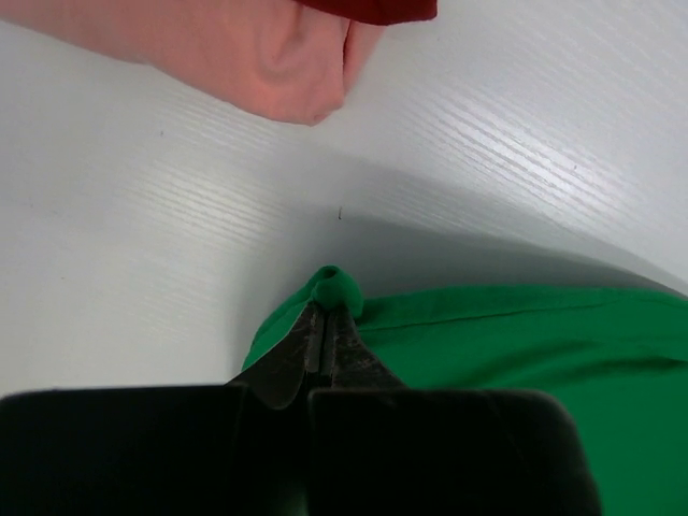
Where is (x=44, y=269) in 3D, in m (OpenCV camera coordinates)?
(-0.164, 0.003, 0.226)

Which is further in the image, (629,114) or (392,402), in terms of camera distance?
(629,114)

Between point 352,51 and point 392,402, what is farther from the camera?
point 352,51

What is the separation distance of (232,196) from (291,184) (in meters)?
0.031

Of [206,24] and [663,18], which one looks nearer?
[206,24]

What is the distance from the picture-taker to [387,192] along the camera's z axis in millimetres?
213

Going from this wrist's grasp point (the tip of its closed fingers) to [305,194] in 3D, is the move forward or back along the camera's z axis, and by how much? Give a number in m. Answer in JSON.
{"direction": "forward", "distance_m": 0.063}

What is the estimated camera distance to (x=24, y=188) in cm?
20.6

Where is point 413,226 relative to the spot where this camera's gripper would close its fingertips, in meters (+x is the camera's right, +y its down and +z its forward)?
(0.041, -0.036, 0.072)

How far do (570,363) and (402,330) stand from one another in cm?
10.6

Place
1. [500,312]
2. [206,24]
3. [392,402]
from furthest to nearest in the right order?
[500,312] > [206,24] > [392,402]

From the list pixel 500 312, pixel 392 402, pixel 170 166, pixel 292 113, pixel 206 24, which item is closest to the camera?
pixel 392 402

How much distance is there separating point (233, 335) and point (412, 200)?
0.425 ft

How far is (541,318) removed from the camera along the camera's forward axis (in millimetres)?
233

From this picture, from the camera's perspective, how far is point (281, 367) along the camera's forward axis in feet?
0.289

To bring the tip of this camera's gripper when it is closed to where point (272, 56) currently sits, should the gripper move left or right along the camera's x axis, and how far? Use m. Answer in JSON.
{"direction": "left", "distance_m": 0.024}

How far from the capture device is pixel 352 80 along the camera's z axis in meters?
0.182

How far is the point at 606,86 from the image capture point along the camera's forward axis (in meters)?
0.194

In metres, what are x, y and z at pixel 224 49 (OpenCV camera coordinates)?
(-0.048, -0.084, 0.164)

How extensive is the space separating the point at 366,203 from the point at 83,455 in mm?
192

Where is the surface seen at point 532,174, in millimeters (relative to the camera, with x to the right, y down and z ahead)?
(94, -45, 212)

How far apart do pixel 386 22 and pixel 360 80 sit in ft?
0.138

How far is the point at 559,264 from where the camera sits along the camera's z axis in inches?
9.22

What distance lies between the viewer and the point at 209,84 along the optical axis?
6.74 inches

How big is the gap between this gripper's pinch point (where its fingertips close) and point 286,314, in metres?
0.094

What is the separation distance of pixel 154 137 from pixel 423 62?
129 mm

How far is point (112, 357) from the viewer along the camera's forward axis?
0.253 metres
